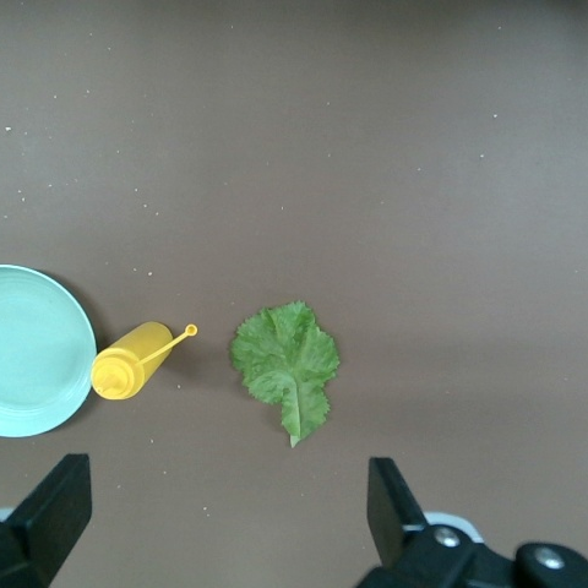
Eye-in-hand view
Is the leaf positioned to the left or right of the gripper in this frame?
The leaf? right.
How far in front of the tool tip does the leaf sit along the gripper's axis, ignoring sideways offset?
Something like 380 millimetres.
